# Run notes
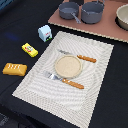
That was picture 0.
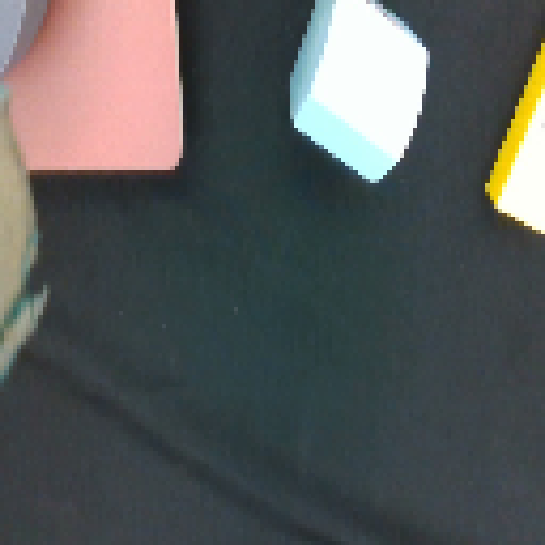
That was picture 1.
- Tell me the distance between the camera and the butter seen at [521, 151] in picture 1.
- Measured from the camera, the butter seen at [521, 151] in picture 1 is 30.7 cm away.
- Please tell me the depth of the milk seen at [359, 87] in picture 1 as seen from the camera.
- The milk seen at [359, 87] in picture 1 sits 26.6 cm from the camera.
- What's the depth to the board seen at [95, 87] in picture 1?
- From the look of it, the board seen at [95, 87] in picture 1 is 29.8 cm from the camera.
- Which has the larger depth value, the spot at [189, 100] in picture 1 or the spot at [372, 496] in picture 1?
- Comparing how far the spot at [189, 100] in picture 1 and the spot at [372, 496] in picture 1 are from the camera, the farther is the spot at [372, 496] in picture 1.
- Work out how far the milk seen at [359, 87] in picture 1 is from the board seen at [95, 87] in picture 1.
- The distance from the milk seen at [359, 87] in picture 1 to the board seen at [95, 87] in picture 1 is 14.9 cm.
